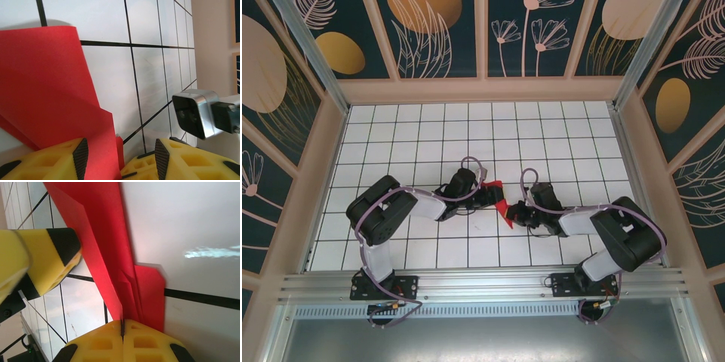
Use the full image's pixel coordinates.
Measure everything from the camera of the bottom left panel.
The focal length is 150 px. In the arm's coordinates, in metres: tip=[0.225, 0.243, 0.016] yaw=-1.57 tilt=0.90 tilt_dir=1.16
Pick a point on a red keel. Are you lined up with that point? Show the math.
Red keel: at (112, 245)
Going straight down, the gripper lands at: (131, 324)
Gap right in the image: about -0.008 m
Gap up in the image: about 0.051 m
Image right, in the arm's axes = (cos(yaw), sin(yaw)) = (cos(-1.57), sin(-1.57)) = (0.001, -1.000)
Image up, in the arm's axes = (-sin(yaw), cos(yaw)) = (1.000, 0.001)
Move = gap right * image right + gap up * image up = -0.008 * (0.001, -1.000) + 0.051 * (1.000, 0.001) = (0.051, 0.008) m
Target = tip + move = (0.225, 0.243) + (0.051, 0.008) = (0.276, 0.251) m
Length of the move = sqrt(0.051^2 + 0.008^2) = 0.052 m
Lined up (within 0.02 m)? 0.052 >= 0.02, so no
